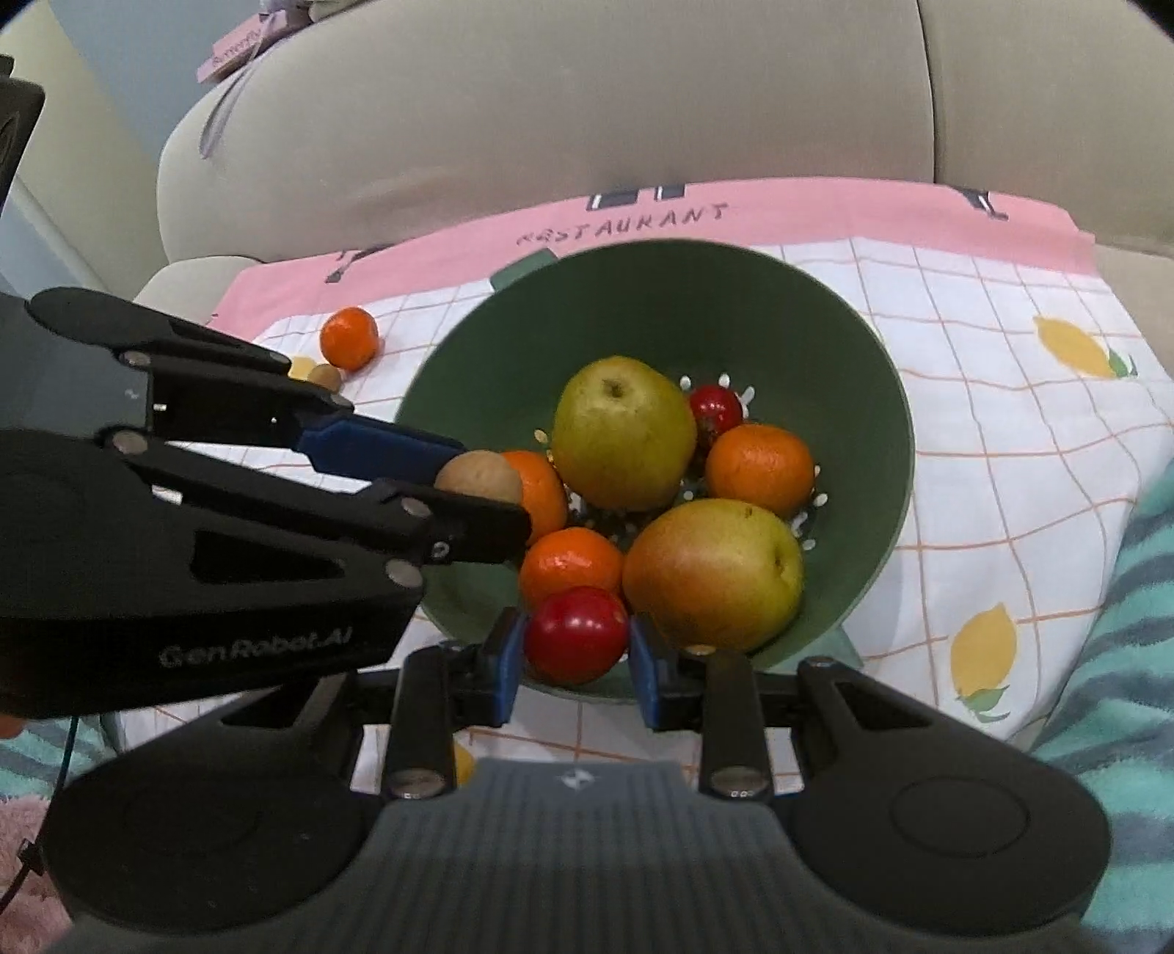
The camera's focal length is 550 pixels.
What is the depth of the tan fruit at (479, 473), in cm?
16.0
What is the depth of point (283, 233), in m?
0.532
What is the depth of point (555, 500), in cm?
22.9
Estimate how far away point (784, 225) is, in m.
0.331
